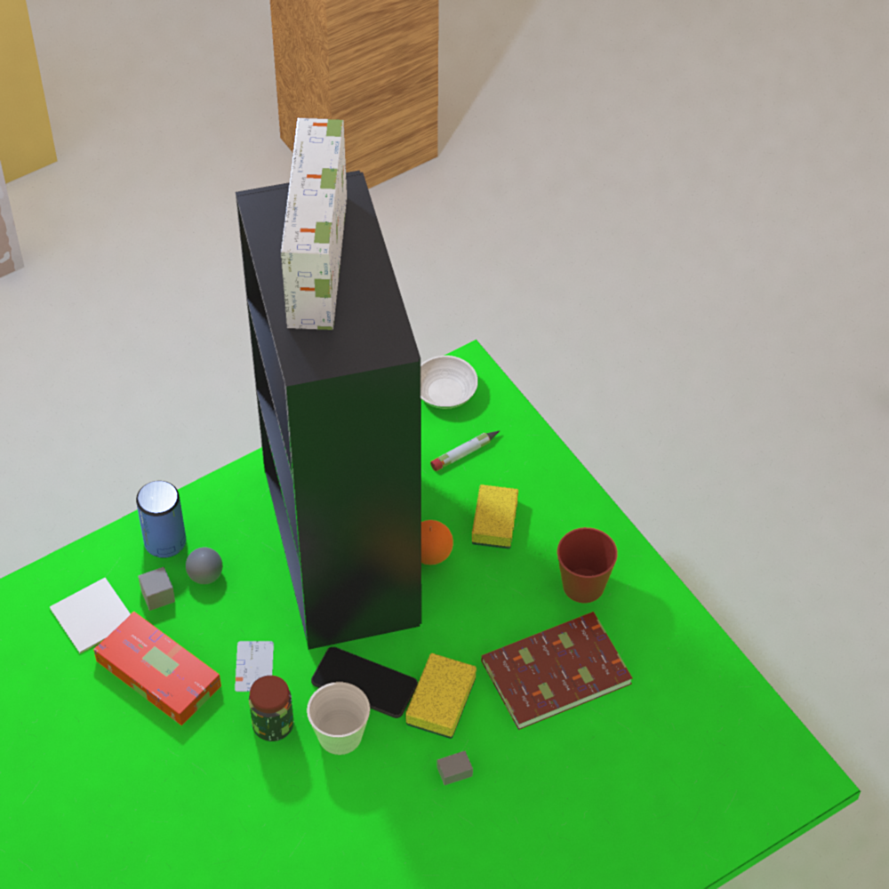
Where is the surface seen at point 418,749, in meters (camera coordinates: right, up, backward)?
(-0.038, -0.447, -3.119)

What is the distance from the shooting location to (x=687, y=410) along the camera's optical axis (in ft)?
14.084

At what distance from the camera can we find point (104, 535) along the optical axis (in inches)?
131.48

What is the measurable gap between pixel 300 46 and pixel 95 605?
1.563 meters

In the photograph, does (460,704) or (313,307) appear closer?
(313,307)

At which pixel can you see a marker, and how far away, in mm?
[462,451], 3422 mm

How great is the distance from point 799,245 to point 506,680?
172.6 centimetres

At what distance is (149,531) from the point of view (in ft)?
10.687

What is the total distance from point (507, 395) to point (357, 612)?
0.530 meters

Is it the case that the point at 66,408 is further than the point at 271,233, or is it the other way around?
the point at 66,408

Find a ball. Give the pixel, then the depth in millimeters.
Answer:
(204, 565), 3245 millimeters

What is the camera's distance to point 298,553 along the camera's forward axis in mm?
3059

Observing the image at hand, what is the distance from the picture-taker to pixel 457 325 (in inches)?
174.02

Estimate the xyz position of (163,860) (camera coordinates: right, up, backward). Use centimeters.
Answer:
(-39.7, -58.7, -301.1)

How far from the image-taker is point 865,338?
4.408 meters

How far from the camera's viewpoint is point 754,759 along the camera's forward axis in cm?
311.3

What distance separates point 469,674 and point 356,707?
0.580ft

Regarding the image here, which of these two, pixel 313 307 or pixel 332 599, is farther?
pixel 332 599

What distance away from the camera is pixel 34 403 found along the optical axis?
4292 millimetres
